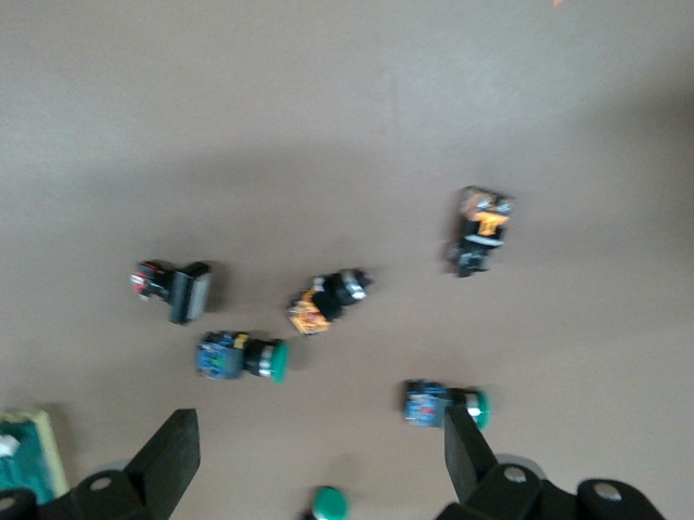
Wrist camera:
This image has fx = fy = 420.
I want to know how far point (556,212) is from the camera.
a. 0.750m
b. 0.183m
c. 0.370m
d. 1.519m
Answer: c
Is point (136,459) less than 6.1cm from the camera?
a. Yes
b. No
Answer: b
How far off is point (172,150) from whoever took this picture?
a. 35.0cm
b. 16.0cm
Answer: a
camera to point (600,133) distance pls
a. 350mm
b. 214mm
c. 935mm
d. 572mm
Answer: a
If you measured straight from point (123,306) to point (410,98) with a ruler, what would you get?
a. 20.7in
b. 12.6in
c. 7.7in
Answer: b
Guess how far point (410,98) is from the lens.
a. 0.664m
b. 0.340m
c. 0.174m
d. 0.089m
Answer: b
